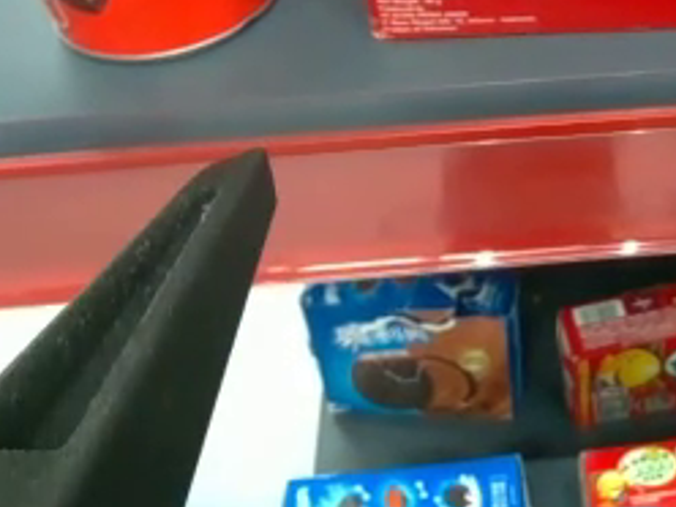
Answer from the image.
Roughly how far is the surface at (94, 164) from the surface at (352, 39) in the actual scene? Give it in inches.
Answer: 2.9 inches
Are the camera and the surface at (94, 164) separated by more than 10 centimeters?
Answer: yes
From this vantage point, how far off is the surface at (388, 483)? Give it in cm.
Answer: 50.3 centimeters
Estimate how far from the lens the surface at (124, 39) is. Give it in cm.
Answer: 25.5 centimeters
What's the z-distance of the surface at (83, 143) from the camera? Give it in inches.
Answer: 9.9 inches
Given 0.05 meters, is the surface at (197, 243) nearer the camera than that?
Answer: no
